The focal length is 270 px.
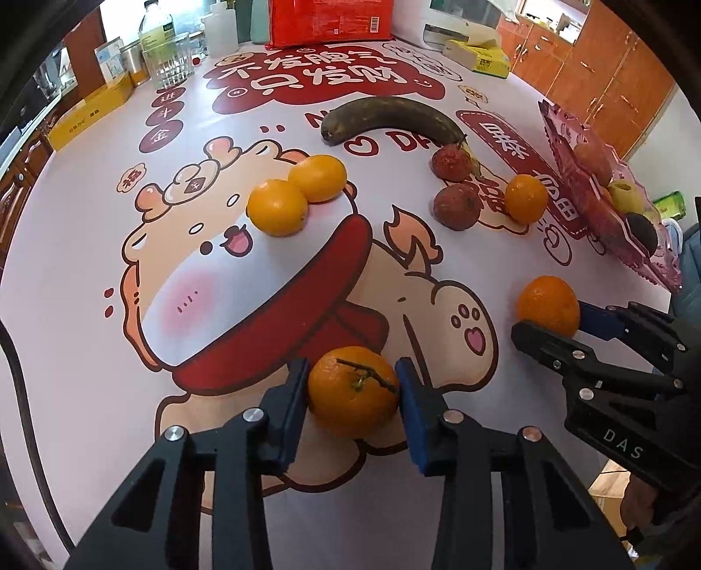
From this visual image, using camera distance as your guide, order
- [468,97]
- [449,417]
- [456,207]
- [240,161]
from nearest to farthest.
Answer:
[449,417] → [456,207] → [240,161] → [468,97]

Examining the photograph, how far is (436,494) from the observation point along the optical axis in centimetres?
10.7

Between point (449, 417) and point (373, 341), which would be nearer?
point (449, 417)

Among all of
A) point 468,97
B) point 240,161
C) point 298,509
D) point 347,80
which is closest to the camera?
point 298,509

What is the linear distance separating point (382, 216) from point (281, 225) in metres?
0.066

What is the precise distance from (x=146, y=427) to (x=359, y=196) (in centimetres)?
19.7

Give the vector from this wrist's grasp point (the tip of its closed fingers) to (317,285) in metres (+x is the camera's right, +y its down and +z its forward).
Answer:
(-0.017, -0.041, 0.015)

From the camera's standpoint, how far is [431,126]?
0.649 ft

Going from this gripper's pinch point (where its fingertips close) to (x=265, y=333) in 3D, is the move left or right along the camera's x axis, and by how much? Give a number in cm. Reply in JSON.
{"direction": "left", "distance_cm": 4.3}

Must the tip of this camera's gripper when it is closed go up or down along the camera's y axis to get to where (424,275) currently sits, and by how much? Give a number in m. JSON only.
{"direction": "up", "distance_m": 0.048}

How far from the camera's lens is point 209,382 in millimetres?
119

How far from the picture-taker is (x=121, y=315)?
0.411 ft

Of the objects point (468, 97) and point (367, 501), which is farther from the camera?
point (468, 97)

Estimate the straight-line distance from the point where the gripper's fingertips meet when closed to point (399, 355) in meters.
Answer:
0.027

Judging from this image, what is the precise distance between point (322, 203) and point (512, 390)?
0.168m

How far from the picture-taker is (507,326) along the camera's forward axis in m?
0.148

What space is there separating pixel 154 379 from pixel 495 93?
1.942 feet

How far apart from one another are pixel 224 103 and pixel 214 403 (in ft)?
0.986

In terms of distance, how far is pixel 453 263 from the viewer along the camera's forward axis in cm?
16.1

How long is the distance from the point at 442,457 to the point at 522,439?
0.085 feet

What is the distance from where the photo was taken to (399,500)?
0.106m

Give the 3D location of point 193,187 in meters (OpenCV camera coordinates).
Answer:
(-0.118, -0.084, 0.168)

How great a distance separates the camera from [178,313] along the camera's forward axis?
5.16 inches

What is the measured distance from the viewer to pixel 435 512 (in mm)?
103

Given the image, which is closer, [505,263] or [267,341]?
[267,341]

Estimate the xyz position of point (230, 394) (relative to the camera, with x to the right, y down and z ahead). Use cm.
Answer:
(-5.9, 4.8, 11.9)

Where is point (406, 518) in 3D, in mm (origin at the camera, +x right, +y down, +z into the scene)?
(30, 113, 101)
